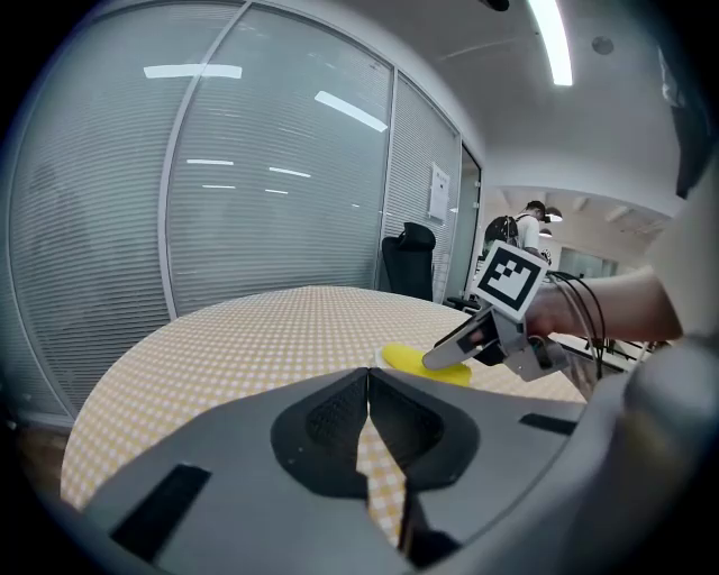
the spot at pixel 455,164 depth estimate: 1.42m.
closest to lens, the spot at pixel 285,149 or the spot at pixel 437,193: The spot at pixel 285,149.
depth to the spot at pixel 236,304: 0.48m.
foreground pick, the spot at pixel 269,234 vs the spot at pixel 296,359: The spot at pixel 296,359.
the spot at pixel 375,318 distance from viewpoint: 0.50m.
